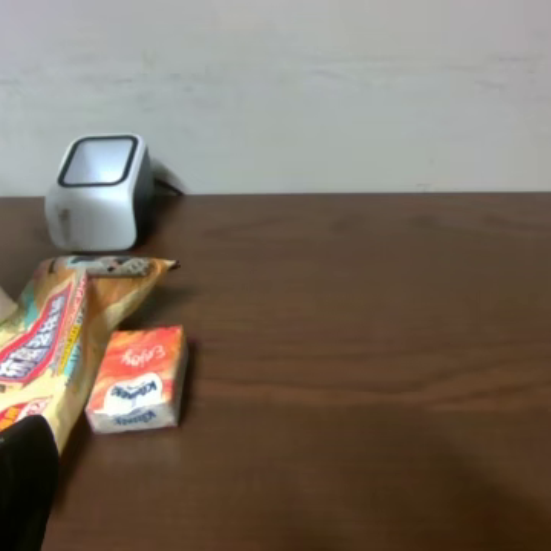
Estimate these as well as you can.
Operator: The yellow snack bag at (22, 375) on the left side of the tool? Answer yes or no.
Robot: yes
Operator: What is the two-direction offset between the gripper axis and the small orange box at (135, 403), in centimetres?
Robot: left 9.6, down 11.7
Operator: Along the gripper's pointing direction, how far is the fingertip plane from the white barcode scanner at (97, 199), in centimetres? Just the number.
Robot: 38.7
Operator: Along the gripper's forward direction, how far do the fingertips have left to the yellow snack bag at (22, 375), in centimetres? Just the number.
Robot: 17.5
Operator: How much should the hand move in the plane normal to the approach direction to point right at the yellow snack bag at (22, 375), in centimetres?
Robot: left 17.0, down 11.1
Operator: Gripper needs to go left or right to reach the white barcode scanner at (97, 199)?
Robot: left
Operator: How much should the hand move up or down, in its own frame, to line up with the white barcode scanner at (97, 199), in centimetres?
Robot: down 6.1
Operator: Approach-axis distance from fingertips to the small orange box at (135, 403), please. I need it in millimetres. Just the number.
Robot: 159
